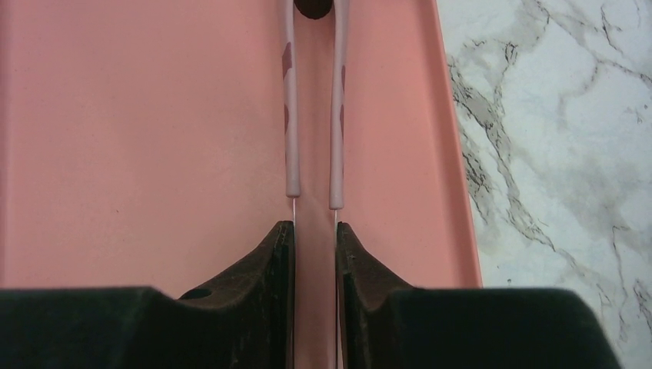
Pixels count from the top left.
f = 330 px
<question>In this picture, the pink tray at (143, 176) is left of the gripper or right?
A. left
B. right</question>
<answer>A</answer>
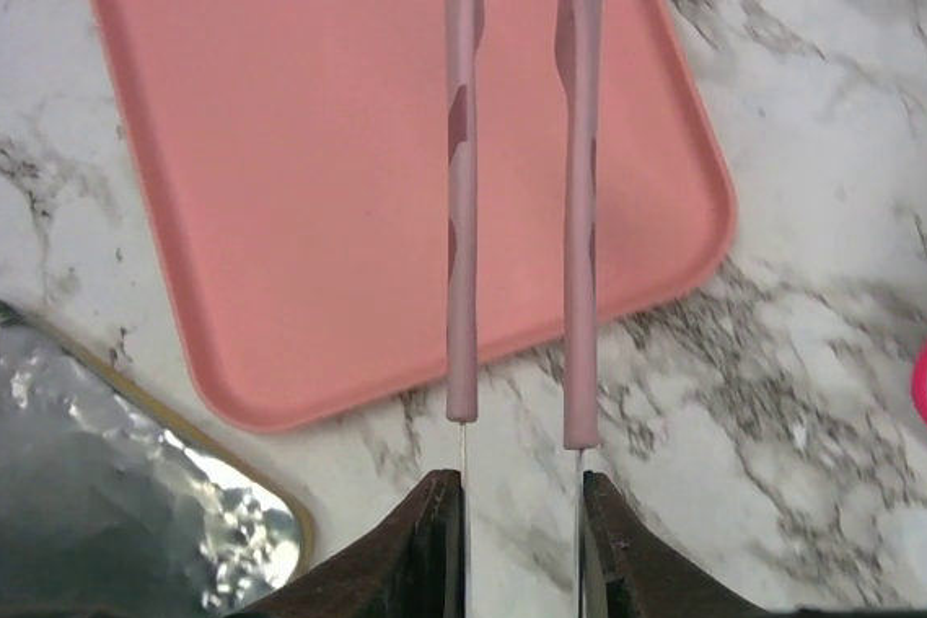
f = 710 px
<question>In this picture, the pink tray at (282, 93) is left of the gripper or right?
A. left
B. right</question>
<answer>A</answer>
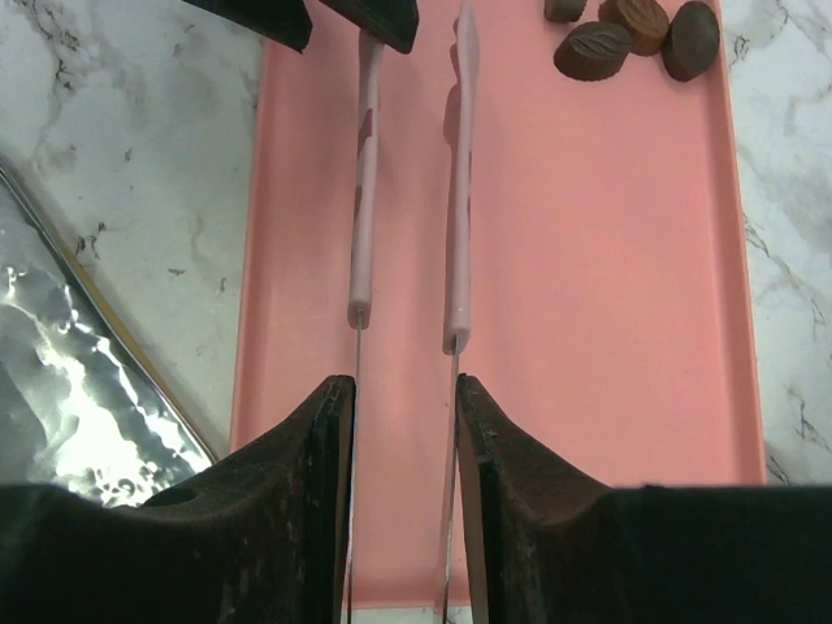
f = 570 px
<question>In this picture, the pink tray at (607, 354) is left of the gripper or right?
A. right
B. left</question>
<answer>A</answer>
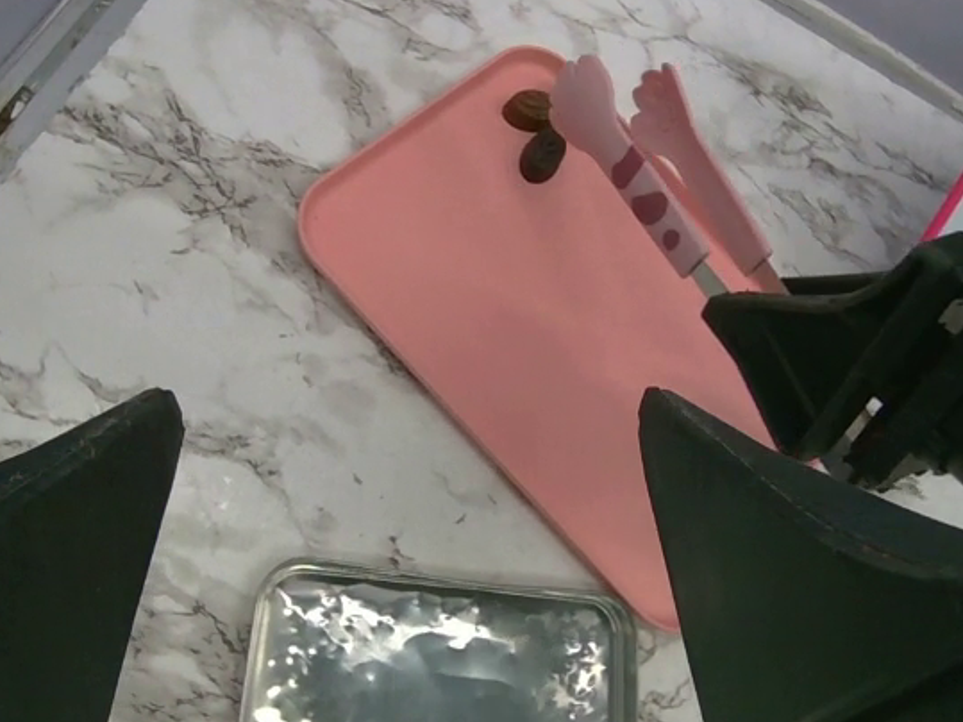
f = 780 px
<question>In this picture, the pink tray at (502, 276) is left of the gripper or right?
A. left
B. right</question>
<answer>B</answer>
